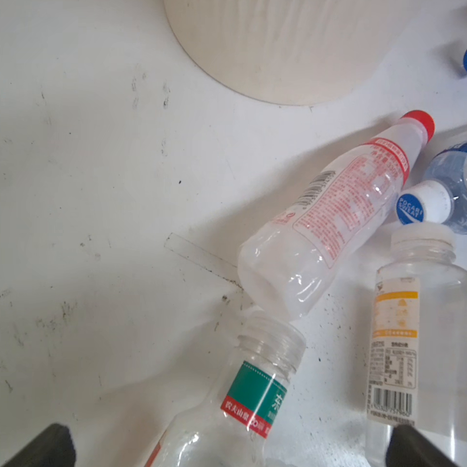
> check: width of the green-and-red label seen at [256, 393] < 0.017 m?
No
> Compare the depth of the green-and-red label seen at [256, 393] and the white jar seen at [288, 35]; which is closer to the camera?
The green-and-red label
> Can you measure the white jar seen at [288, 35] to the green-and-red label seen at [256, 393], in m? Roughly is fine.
0.22 m
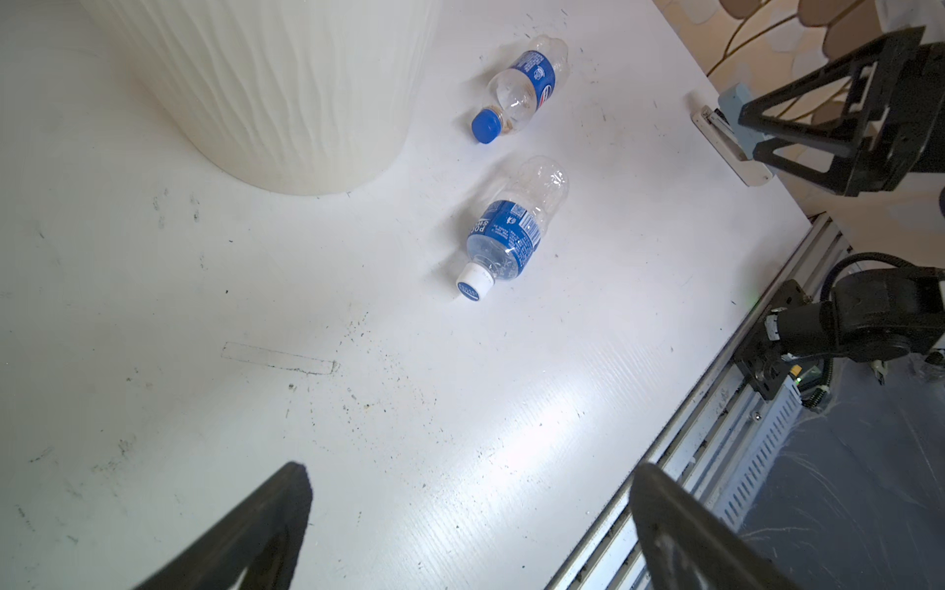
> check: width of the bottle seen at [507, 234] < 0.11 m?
Yes
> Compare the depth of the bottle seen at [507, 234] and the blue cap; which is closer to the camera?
The bottle
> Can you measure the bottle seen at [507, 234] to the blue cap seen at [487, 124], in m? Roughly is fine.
0.14 m
